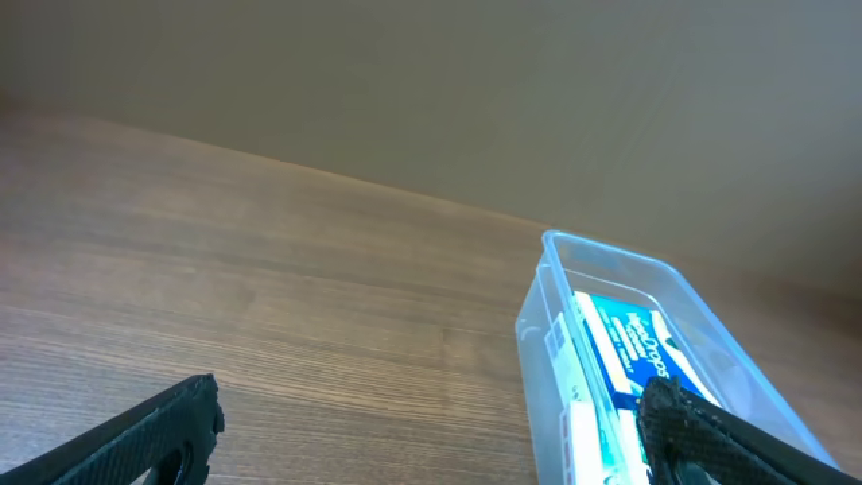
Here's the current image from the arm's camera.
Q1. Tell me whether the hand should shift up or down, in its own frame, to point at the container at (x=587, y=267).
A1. down

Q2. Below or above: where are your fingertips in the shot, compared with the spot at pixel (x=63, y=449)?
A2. above

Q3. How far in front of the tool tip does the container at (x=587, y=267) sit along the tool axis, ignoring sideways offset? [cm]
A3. 27 cm

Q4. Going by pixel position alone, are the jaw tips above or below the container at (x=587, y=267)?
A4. below

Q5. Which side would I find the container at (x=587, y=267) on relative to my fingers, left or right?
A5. right

